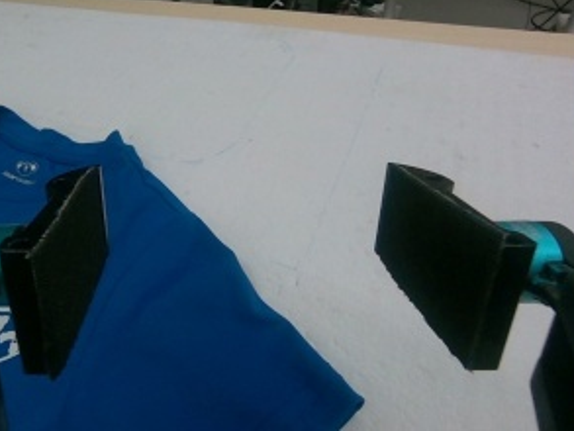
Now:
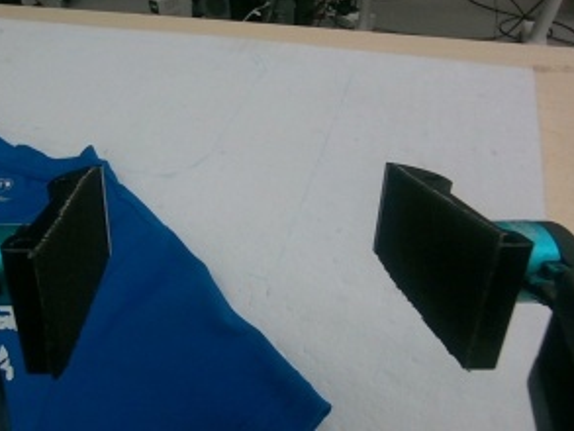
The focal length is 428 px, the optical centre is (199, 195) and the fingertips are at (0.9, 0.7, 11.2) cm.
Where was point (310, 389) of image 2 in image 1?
[341, 382]
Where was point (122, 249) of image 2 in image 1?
[147, 236]
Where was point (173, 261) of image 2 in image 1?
[199, 248]
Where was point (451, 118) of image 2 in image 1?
[489, 109]
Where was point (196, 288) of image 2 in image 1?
[223, 276]
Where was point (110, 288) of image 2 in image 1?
[135, 274]
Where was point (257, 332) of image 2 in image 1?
[286, 322]
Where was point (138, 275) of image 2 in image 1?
[163, 261]
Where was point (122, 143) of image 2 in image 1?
[148, 129]
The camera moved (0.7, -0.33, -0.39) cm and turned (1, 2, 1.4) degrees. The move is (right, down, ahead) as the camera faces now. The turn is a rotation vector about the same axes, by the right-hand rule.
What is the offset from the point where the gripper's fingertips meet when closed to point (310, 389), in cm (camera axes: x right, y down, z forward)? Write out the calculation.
Same point in image 1: (341, 382)
Lens distortion: small
With the camera's turn undone = (341, 382) rotated by (-1, -2, -1.4) degrees = (330, 385)
Shift in x = 330 - 310 = 20 px
Pixels from centre = 330 - 199 = 131 px
Depth = (focal length * move right - pixels from centre * move ahead) / shift = (428 * 0.7 - 131 * (-0.39)) / 20 = (299.6 - (-51.09)) / 20 = 350.69 / 20 = 17.5 cm
Right of the camera = (x - centre x) * depth / focal length = (310 - 199) * 17.5 / 428 = 4.5 cm
Down from the camera = (y - centre y) * depth / focal length = (389 - 195) * 17.5 / 428 = 7.9 cm
From the fingertips = (right, down, depth) - fingertips = (4.5, 7.9, 17.5) - (0.9, 0.7, 11.2) = (3.6, 7.2, 6.3) cm
If I closed now, would that point be between the fingertips? no
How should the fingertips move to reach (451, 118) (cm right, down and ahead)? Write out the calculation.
Same point in image 1: (489, 109)
Lens distortion: small
With the camera's turn undone = (489, 109) rotated by (-1, -2, -1.4) degrees = (465, 112)
Shift in x = 465 - 451 = 14 px
Pixels from centre = 465 - 199 = 266 px
Depth = (focal length * move right - pixels from centre * move ahead) / shift = (428 * 0.7 - 266 * (-0.39)) / 14 = (299.6 - (-103.74)) / 14 = 403.34 / 14 = 28.8 cm
Right of the camera: about 17.1 cm
Down from the camera: about -5.2 cm
From the fingertips = (right, down, depth) - fingertips = (17.1, -5.2, 28.8) - (0.9, 0.7, 11.2) = (16.2, -5.9, 17.6) cm
If I closed now, would that point be between the fingertips? no
